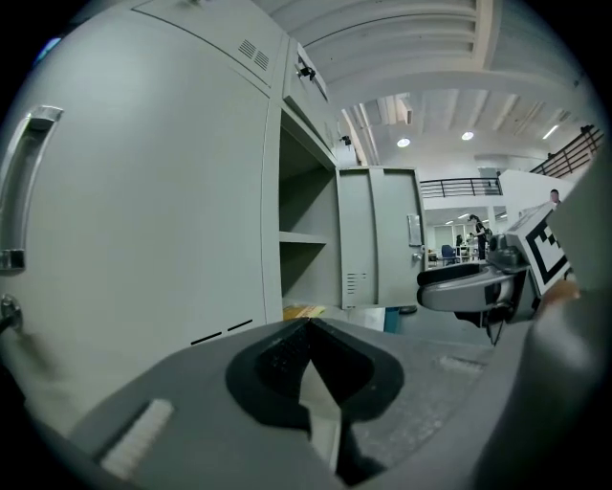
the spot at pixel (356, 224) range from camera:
395 millimetres.
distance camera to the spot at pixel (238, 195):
134 millimetres.
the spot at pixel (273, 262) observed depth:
173 millimetres.
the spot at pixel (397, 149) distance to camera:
4279 millimetres.
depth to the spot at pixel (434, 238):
4049 millimetres.
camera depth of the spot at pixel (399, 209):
371 millimetres.
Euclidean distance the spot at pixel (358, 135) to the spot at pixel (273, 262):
5584 millimetres.
